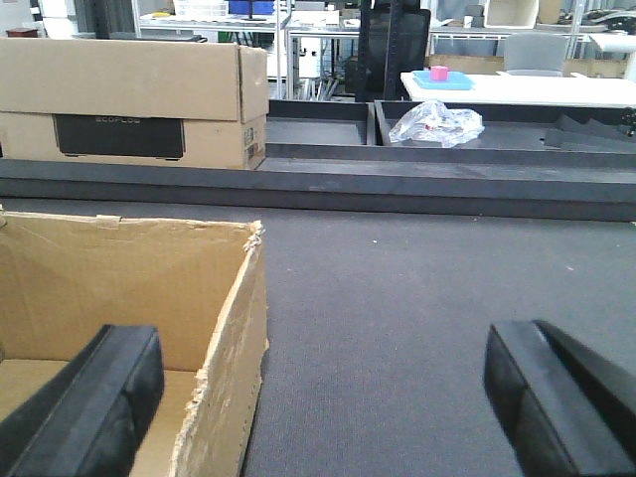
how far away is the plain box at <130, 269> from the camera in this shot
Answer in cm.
48.3
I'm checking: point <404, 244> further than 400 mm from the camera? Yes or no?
yes
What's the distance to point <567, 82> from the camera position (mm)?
2209
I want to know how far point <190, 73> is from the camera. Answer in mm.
842
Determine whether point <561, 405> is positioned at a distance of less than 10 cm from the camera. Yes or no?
yes
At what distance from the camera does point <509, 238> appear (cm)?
83.2
